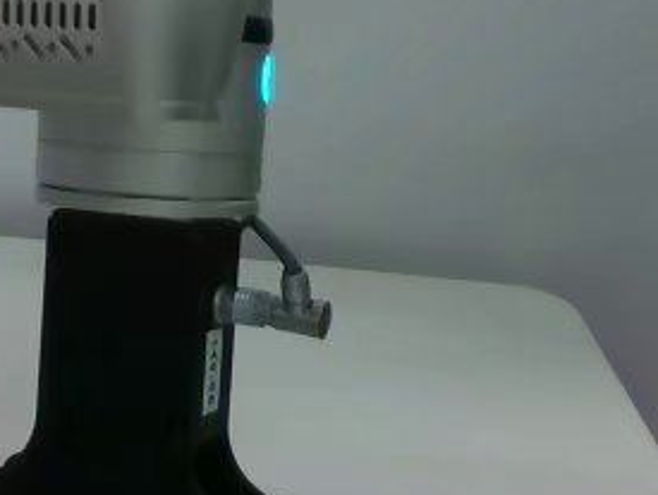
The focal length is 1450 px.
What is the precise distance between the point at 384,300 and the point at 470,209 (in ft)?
0.294

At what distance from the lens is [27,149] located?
31.07 inches

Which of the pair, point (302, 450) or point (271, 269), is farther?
point (271, 269)

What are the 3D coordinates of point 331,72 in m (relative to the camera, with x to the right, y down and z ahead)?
(0.002, -0.094, 0.782)

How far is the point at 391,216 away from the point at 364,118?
0.194 feet

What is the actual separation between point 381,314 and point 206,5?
0.483m

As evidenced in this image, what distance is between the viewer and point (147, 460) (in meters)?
0.288

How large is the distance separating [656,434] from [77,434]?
0.635m

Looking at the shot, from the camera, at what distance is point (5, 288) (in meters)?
0.713

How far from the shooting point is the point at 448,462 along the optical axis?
0.606 metres

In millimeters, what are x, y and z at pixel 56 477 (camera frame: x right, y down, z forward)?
(-55, 46, 294)

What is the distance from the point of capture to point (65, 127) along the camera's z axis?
27.4cm

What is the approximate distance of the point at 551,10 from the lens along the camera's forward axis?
778mm

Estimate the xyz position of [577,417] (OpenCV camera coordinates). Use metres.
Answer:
(0.107, 0.073, 0.659)

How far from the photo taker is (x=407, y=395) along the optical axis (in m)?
0.658

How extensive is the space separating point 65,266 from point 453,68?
1.724 ft

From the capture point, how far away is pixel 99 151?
0.895 ft

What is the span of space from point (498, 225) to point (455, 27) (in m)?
0.116

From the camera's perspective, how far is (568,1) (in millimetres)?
777
